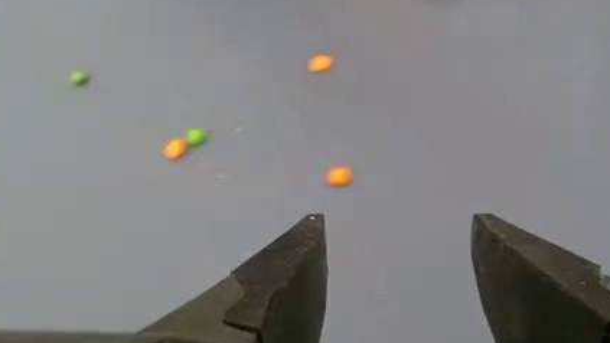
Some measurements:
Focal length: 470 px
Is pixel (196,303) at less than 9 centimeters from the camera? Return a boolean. True
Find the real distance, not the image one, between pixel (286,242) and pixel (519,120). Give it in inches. 10.7 inches.
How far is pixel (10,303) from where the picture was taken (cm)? 32.9 centimeters.
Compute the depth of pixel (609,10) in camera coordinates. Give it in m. 0.346 meters.
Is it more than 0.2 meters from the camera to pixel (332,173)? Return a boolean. True
